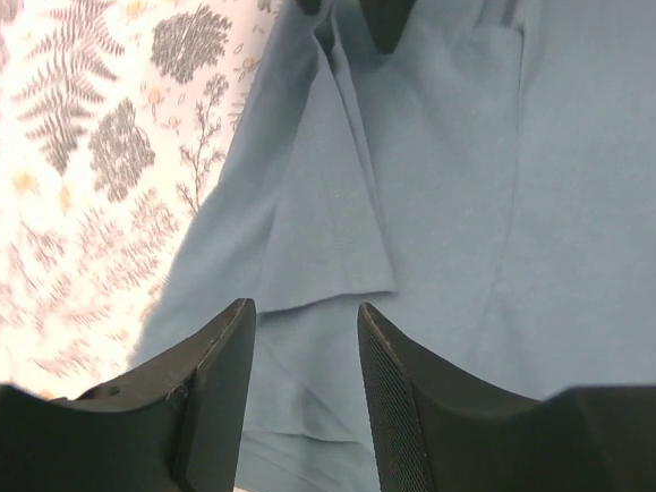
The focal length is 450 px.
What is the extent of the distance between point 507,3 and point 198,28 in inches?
7.87

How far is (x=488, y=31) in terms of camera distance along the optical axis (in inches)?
10.02

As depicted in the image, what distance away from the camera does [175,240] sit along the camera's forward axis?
0.285 meters

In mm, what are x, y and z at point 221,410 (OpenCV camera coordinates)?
(-23, 36, 95)

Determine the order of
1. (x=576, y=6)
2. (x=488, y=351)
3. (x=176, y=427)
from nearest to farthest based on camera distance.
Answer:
(x=176, y=427) → (x=488, y=351) → (x=576, y=6)

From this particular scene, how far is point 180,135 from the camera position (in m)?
0.297

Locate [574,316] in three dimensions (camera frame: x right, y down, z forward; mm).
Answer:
(119, 34, 218)

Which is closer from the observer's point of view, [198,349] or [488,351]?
[198,349]

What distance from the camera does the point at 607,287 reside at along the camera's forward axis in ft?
0.717

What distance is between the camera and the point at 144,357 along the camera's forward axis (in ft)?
0.893

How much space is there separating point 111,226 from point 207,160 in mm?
82

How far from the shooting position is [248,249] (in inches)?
10.51

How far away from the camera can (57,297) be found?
0.296 metres

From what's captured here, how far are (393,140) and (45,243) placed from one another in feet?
0.823

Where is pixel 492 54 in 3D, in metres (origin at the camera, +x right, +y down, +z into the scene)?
(0.090, -0.105, 0.249)

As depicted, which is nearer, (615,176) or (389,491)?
(389,491)

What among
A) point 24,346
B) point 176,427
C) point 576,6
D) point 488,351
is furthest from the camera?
point 24,346

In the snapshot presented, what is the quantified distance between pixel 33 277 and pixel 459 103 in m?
0.304

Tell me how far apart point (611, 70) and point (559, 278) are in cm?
11.2

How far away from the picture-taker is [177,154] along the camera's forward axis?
0.968 ft

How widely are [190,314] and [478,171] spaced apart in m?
0.185

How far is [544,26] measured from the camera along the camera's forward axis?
0.248 m
